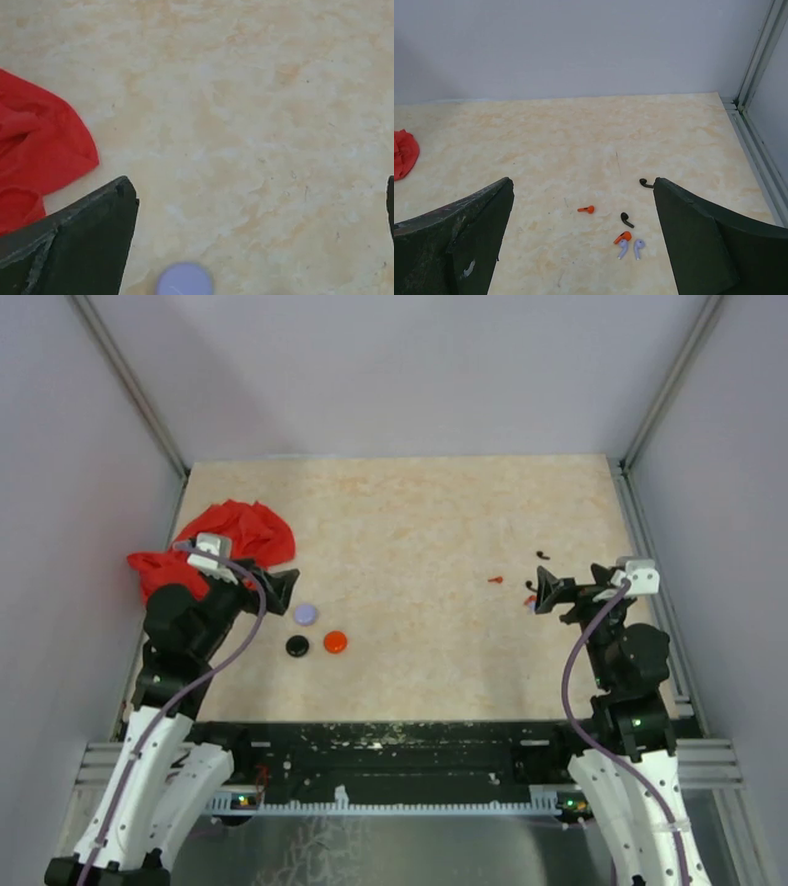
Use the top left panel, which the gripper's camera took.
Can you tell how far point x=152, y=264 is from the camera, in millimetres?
405 millimetres.

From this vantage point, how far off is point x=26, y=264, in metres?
0.088 metres.

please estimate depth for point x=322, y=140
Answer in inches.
19.3 inches.

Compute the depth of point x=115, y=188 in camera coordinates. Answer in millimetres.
138 millimetres.

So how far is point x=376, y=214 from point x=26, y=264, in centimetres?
42.2 centimetres.

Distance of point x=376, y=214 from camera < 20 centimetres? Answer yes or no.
No.

